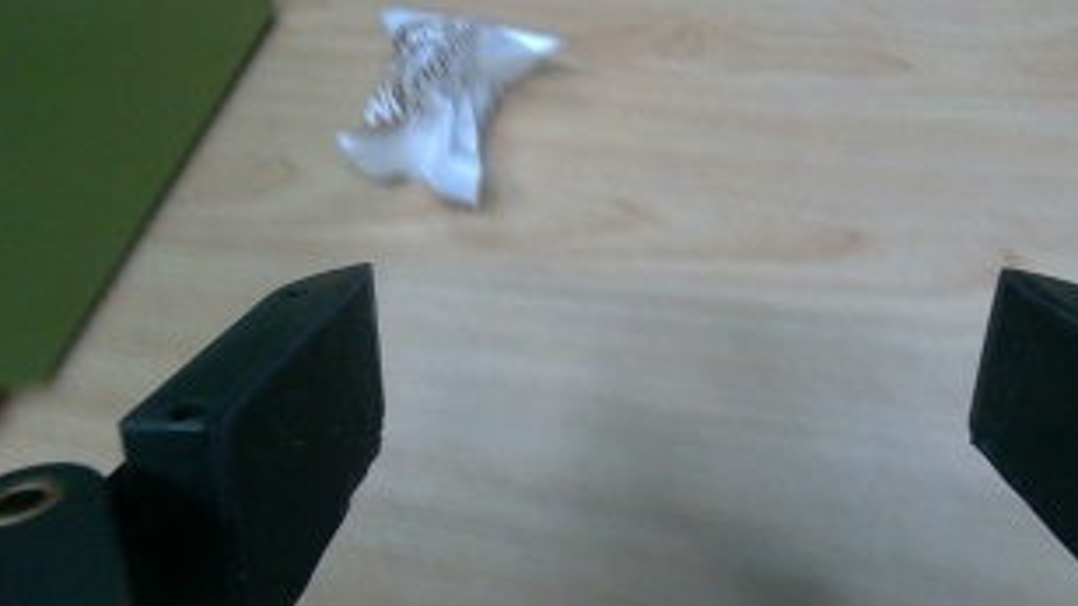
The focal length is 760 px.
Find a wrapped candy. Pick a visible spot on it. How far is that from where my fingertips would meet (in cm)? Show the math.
Where the fingertips would meet: pixel (661, 320), depth ≈ 11.2 cm
Wrapped candy: pixel (442, 99), depth ≈ 16.9 cm
Ahead = object depth - fingertip depth = 16.9 - 11.2 = 5.7 cm
Right of the fingertips ≈ -4.4 cm
Down from the fingertips ≈ -4.6 cm
Straight-line distance = √(ahead² + right² + down²) = √(5.7² + (-4.4)² + (-4.6)²) = 8.5 cm
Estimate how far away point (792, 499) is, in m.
0.138
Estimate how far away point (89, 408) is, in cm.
15.4
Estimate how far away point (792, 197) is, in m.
0.175
